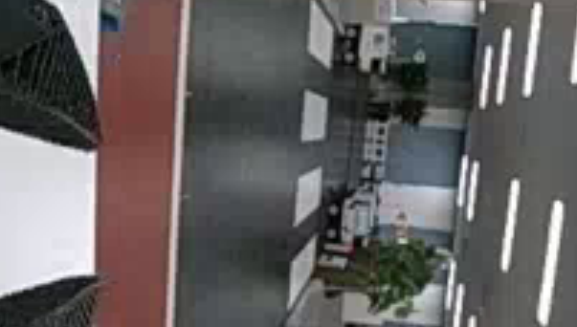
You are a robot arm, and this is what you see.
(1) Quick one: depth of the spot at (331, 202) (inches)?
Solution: 384 in
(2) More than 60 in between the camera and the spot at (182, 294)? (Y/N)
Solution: Y
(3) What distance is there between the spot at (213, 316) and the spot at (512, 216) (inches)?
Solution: 216 in
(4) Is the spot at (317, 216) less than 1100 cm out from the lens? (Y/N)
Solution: Y
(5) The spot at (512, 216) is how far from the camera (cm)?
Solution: 816 cm
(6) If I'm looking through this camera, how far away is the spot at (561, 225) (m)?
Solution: 5.95 m
